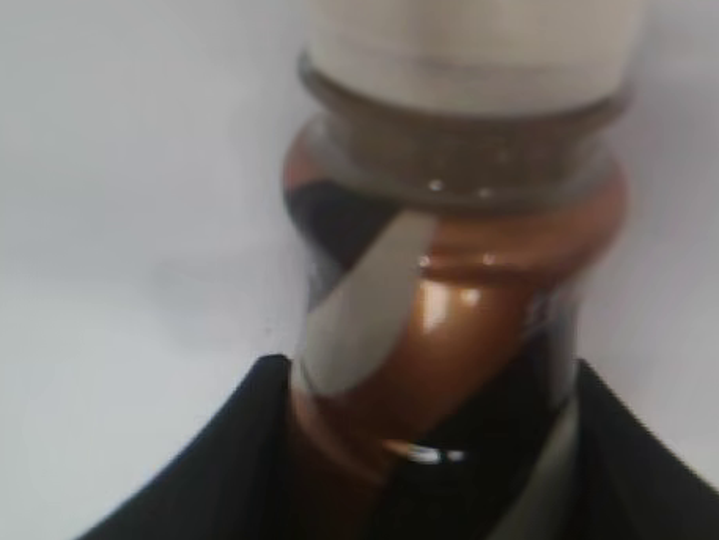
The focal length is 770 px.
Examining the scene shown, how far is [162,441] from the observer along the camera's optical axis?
164mm

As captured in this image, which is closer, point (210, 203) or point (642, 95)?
point (642, 95)

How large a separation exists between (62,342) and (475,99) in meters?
0.092

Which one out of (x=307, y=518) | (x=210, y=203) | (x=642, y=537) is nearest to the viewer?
(x=642, y=537)

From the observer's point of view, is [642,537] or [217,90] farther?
[217,90]

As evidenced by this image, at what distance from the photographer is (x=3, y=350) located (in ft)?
0.499

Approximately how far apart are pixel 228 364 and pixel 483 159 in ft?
0.225

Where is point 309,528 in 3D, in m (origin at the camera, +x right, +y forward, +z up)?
(-0.006, 0.096, -0.031)

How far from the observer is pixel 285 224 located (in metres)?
0.124

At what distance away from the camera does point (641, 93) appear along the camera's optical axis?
0.334 feet

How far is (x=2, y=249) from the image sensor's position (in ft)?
0.445

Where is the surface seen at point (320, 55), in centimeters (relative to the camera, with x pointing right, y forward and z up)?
(-0.5, 10.4, 2.9)

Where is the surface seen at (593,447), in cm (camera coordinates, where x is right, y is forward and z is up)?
(2.7, 9.1, -2.1)

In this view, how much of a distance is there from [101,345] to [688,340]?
10.4cm

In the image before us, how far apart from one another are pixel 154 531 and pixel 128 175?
0.203ft

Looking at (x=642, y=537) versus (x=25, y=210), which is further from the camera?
(x=25, y=210)

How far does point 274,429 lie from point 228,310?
0.142 feet

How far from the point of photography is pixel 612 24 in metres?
0.096

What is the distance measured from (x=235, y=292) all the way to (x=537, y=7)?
0.070m

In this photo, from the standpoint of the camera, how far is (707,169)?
108 mm

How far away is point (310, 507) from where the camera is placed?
95 mm

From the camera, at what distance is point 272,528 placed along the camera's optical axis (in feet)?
0.318

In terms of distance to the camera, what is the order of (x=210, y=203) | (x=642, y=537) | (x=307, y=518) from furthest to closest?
(x=210, y=203)
(x=307, y=518)
(x=642, y=537)
